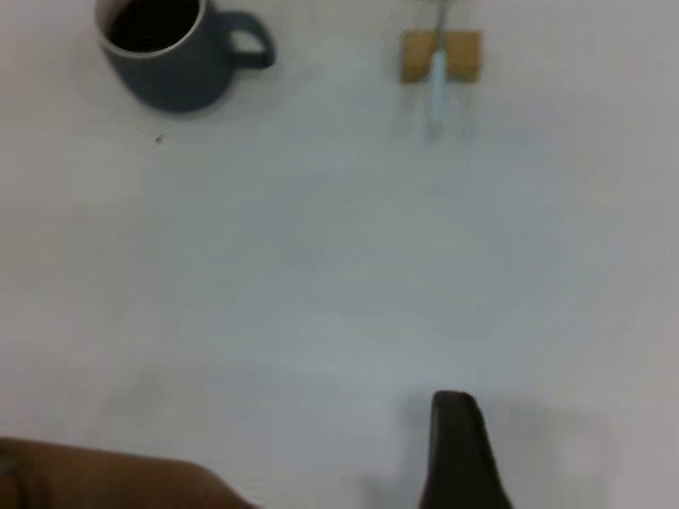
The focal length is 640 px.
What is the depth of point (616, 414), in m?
0.46
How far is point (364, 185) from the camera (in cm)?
50.3
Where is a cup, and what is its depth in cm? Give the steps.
Pixel: (175, 53)
Endpoints: (105, 56), (275, 56)
Size in the image = 275 − 105 = 170 px
True size ≈ 12.6 cm
Depth = focal length × true size / size in the image = 640 × 12.6 / 170 = 47.4 cm
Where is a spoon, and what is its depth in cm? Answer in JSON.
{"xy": [436, 90], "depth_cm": 47.8}
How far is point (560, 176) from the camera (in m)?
0.50
